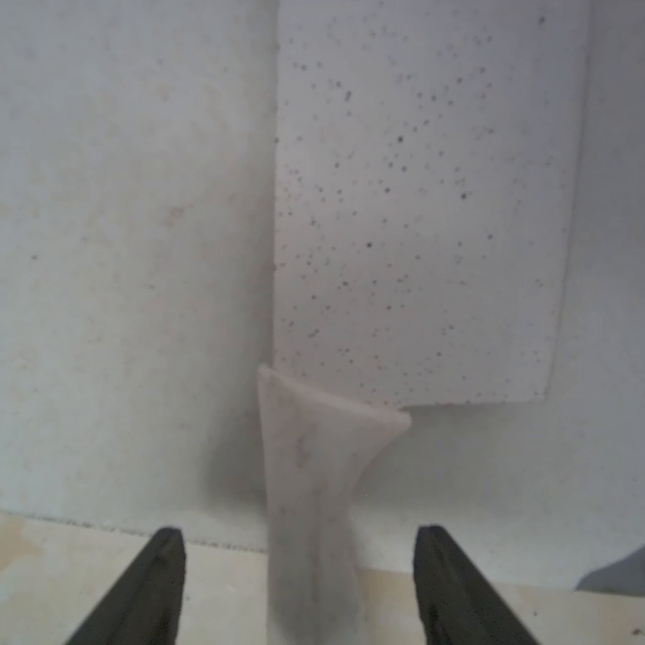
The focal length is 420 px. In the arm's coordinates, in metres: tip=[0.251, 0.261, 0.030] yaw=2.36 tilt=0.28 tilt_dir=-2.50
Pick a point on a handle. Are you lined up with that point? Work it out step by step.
Handle: pixel (312, 482)
Going straight down, the gripper lands at: (299, 501)
Error right in the picture ≈ 0.003 m
Error up in the picture ≈ 0.006 m
Picture right, in the arm's axes = (cos(yaw), sin(yaw)) = (cos(2.36), sin(2.36)) = (-0.710, 0.704)
Picture up, in the arm's axes = (-sin(yaw), cos(yaw)) = (-0.704, -0.710)
Move = error right × picture right + error up × picture up = 0.003 × (-0.710, 0.704) + 0.006 × (-0.704, -0.710) = (-0.006, -0.002) m
Target = tip + move = (0.251, 0.261) + (-0.006, -0.002) = (0.245, 0.259) m
Length of the move = √((-0.006)² + (-0.002)²) = 0.006 m
Lined up (within 0.02 m)? 0.006 < 0.02, so yes
